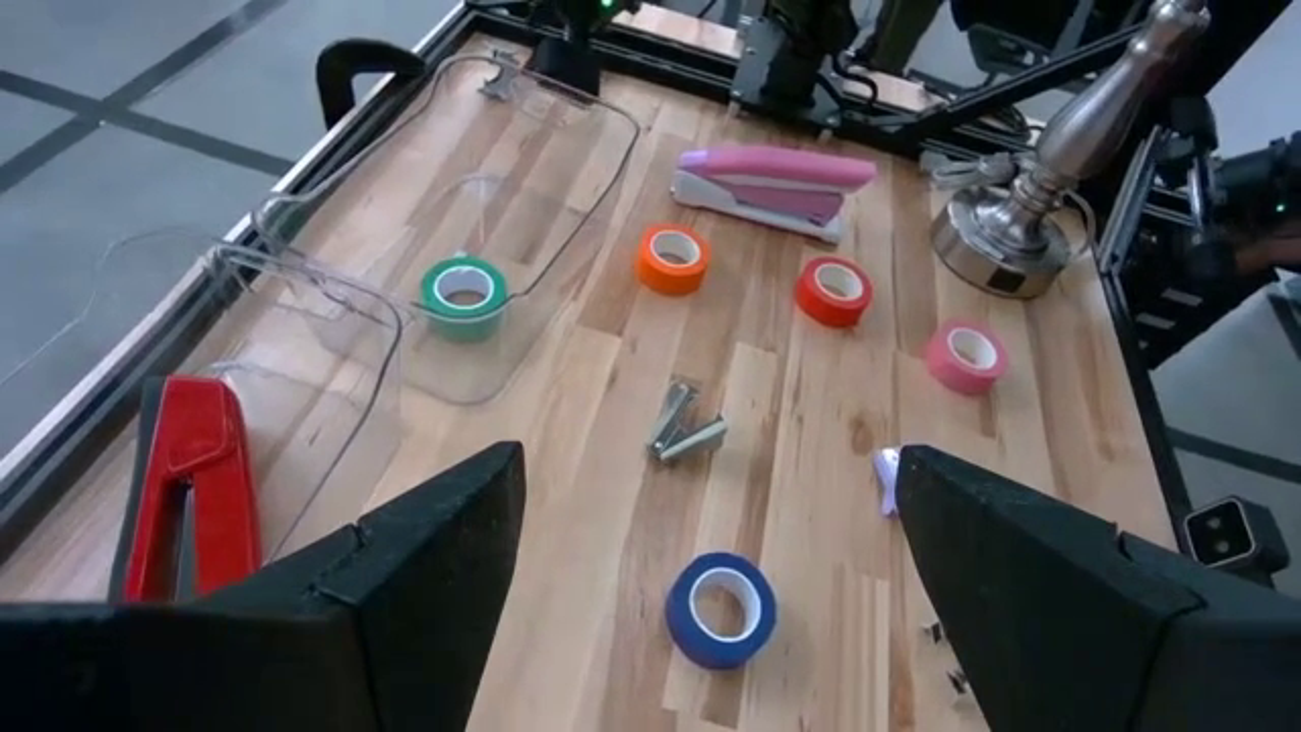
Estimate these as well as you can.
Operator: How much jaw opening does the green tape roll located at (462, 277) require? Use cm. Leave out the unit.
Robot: 6
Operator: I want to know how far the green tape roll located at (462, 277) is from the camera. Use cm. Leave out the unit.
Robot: 49
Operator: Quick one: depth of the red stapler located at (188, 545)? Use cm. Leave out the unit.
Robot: 33
